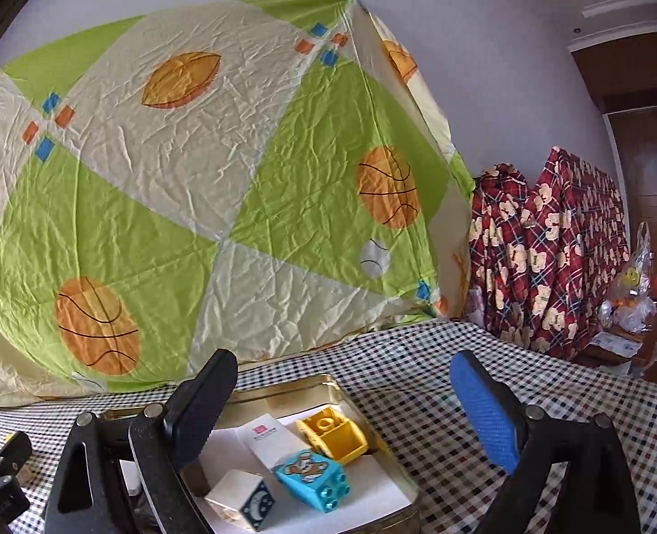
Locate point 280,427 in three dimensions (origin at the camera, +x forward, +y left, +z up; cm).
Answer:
(22.4, 4.6, -14.7)

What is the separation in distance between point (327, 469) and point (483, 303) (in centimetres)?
55.2

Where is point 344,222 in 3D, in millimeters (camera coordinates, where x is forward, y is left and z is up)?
(464, -26, 74)

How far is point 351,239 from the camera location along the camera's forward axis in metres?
0.47

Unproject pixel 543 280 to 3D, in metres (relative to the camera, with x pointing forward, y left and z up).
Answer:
(0.520, -0.509, -0.030)

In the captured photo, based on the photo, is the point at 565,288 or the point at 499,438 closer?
the point at 499,438

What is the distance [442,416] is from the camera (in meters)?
0.24

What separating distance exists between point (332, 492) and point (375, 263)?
0.39 m

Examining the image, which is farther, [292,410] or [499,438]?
[292,410]

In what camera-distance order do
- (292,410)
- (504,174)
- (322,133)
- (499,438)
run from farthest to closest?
1. (504,174)
2. (322,133)
3. (292,410)
4. (499,438)

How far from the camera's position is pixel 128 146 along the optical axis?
12.52 inches

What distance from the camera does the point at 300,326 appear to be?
43.6 cm

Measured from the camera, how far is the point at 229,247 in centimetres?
39.1

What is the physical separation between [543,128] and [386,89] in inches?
30.56

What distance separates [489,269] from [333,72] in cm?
54.4

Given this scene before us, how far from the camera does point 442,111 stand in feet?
1.60

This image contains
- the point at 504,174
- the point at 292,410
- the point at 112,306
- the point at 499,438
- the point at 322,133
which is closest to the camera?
the point at 499,438

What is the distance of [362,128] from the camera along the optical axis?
1.563 feet

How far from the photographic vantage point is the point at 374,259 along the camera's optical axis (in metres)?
0.49

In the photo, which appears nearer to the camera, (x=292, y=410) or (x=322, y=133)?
(x=292, y=410)

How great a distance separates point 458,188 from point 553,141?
0.71 metres

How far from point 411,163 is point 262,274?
365 millimetres

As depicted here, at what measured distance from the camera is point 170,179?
35.2 cm
